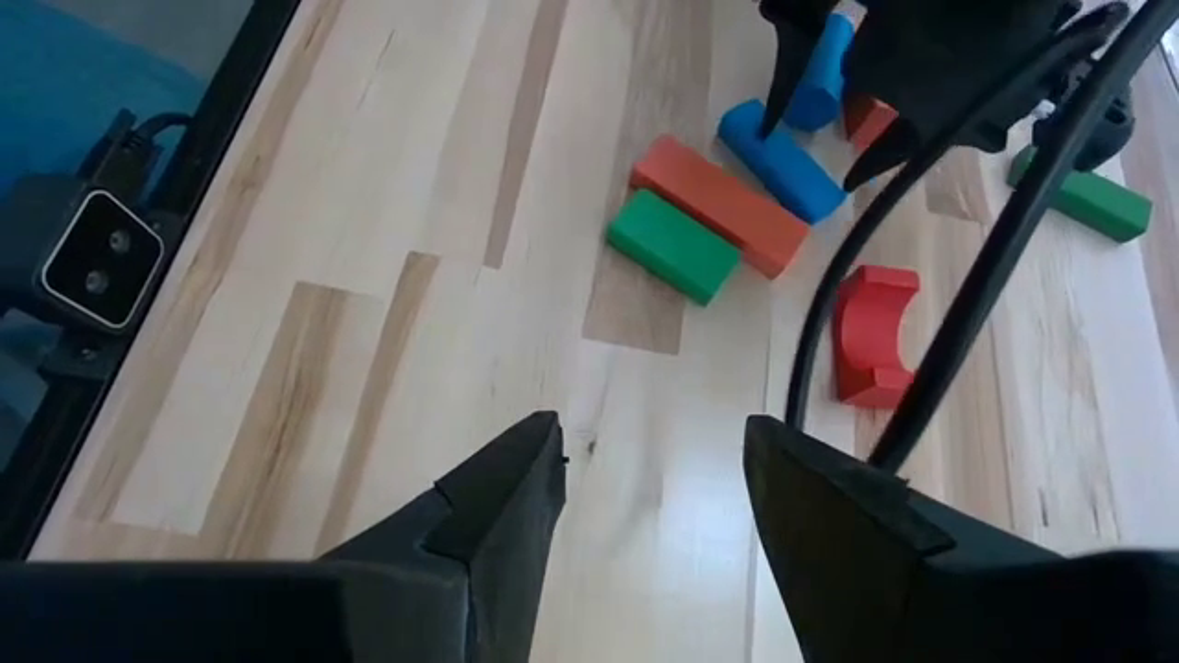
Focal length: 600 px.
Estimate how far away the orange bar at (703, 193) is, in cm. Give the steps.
True size: about 8.7 cm
Edge pixels: (647, 155), (793, 254)
Apparent size = sqrt((793 - 647)^2 + (254 - 155)^2) = 176 px
Depth = focal length * true size / apparent size = 600 * 8.7 / 176 = 29.7 cm
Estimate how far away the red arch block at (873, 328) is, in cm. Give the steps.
True size: about 6.4 cm
Edge pixels: (867, 405), (879, 268)
Apparent size = sqrt((879 - 867)^2 + (405 - 268)^2) = 138 px
Depth = focal length * true size / apparent size = 600 * 6.4 / 138 = 27.8 cm
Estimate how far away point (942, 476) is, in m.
0.274
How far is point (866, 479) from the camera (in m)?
0.075
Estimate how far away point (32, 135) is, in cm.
54.2
